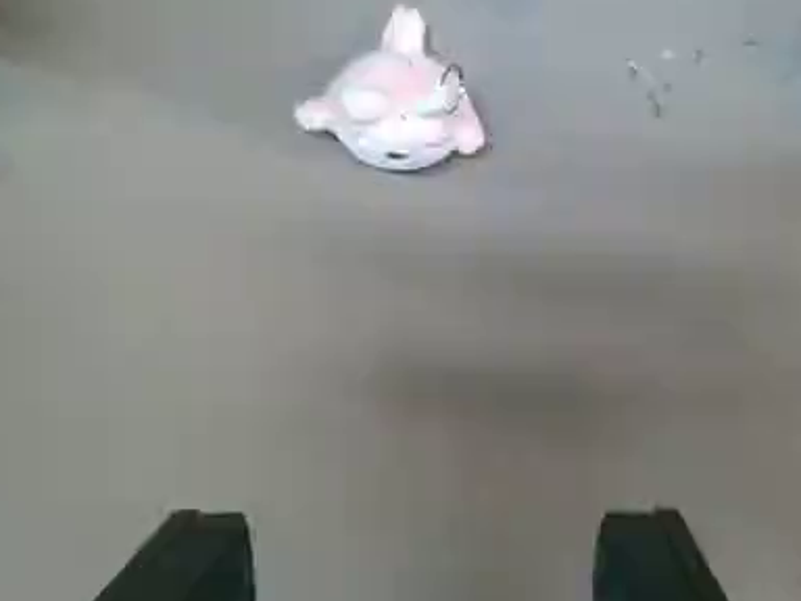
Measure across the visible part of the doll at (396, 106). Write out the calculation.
True size ≈ 7.8 cm
Edge pixels: (350, 60), (448, 158)
Size in pixels = √((448 − 350)² + (158 − 60)²) = 139 px
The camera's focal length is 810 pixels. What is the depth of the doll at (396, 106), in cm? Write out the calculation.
Distance from the camera = focal length × true size ÷ size in pixels = 810 × 7.8 ÷ 139 = 45.5 cm
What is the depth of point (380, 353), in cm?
54.5
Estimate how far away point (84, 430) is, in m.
0.563
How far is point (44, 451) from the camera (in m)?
0.567
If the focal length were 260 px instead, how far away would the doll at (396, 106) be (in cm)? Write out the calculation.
Distance from the camera = focal length × true size ÷ size in pixels = 260 × 7.8 ÷ 139 = 14.6 cm
